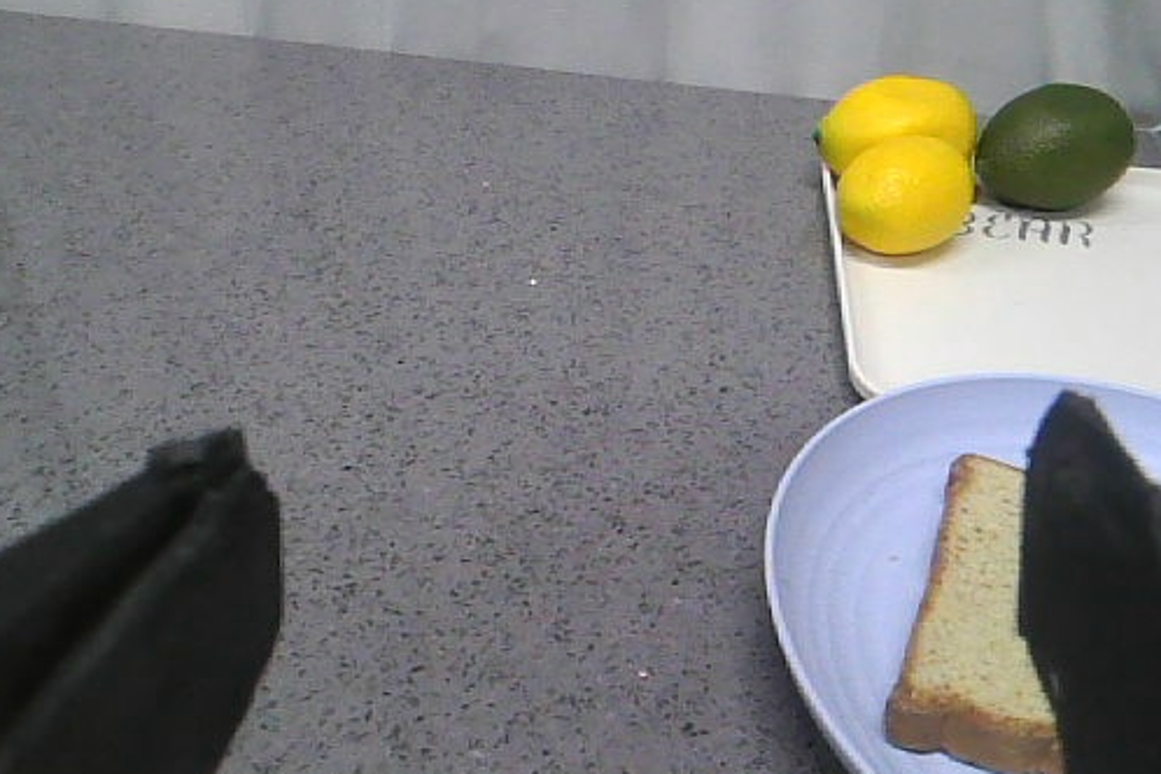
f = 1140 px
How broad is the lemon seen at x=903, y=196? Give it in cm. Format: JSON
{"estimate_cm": 6.4}

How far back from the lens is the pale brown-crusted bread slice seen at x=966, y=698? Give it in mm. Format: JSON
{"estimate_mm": 304}

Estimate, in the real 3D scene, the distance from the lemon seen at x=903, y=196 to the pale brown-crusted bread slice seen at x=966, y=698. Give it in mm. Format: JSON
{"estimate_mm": 277}

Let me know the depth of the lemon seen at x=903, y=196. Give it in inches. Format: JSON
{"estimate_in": 21.1}

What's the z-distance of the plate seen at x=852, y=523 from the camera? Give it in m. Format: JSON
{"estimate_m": 0.379}

